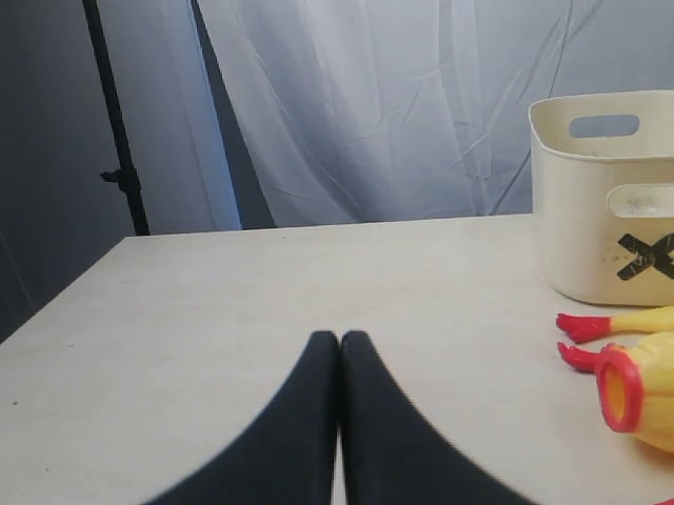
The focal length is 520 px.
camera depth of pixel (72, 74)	36 inches
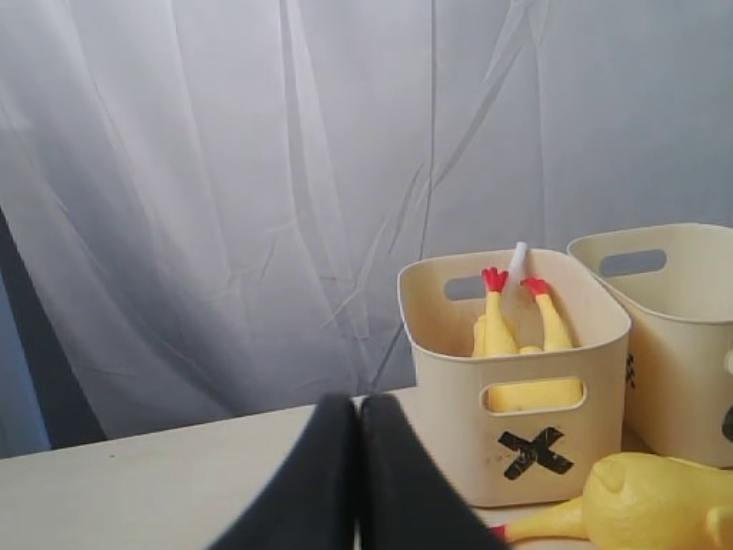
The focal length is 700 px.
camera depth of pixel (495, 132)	34 inches
